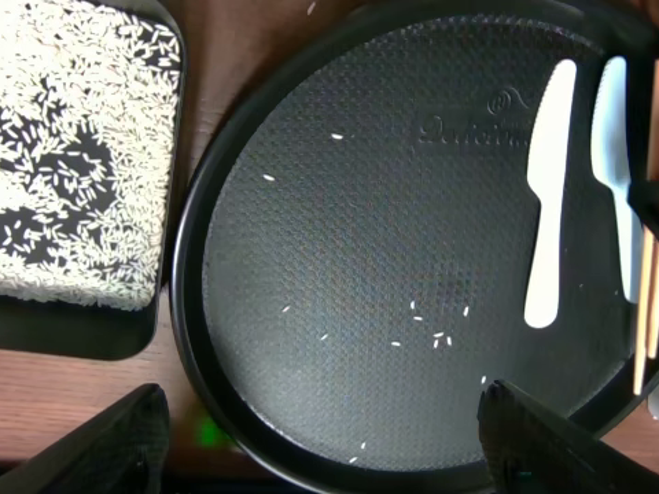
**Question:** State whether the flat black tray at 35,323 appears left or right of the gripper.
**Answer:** left

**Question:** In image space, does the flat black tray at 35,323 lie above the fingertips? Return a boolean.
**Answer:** true

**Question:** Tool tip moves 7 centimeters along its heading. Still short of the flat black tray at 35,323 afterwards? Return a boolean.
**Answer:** true

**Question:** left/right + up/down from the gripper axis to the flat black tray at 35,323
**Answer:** 16.8 centimeters left, 8.0 centimeters down

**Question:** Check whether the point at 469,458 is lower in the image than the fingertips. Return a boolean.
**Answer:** true

